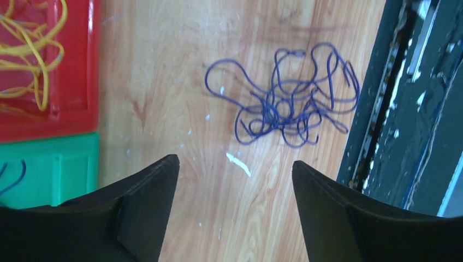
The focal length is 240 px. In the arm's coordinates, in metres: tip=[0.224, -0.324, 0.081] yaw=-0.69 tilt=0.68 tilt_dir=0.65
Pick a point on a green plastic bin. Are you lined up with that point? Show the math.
Green plastic bin: at (60, 178)
Spot straight below the gripper: (221, 137)
Error right in the picture: about -0.111 m
Error up in the picture: about -0.013 m
Picture right, in the arm's axes = (cos(yaw), sin(yaw)) = (cos(-0.69), sin(-0.69)) = (0.771, -0.637)
Picture up, in the arm's axes = (-sin(yaw), cos(yaw)) = (0.637, 0.771)
Move = error right * picture right + error up * picture up = -0.111 * (0.771, -0.637) + (-0.013) * (0.637, 0.771) = (-0.094, 0.061) m
New position = tip + move = (0.224, -0.324) + (-0.094, 0.061) = (0.130, -0.263) m
Distance to move = sqrt((-0.094)^2 + 0.061^2) = 0.112 m
Lined up (within 0.02 m)? 0.112 >= 0.02, so no
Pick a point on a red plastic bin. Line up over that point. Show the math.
Red plastic bin: at (70, 117)
Spot straight below the gripper: (221, 137)
Error right in the picture: about -0.100 m
Error up in the picture: about 0.027 m
Picture right, in the arm's axes = (cos(yaw), sin(yaw)) = (cos(-0.69), sin(-0.69)) = (0.771, -0.637)
Picture up, in the arm's axes = (-sin(yaw), cos(yaw)) = (0.637, 0.771)
Move = error right * picture right + error up * picture up = -0.100 * (0.771, -0.637) + 0.027 * (0.637, 0.771) = (-0.060, 0.085) m
New position = tip + move = (0.224, -0.324) + (-0.060, 0.085) = (0.164, -0.239) m
Distance to move = sqrt((-0.060)^2 + 0.085^2) = 0.104 m
Lined up already (within 0.02 m)? 0.104 >= 0.02, so no
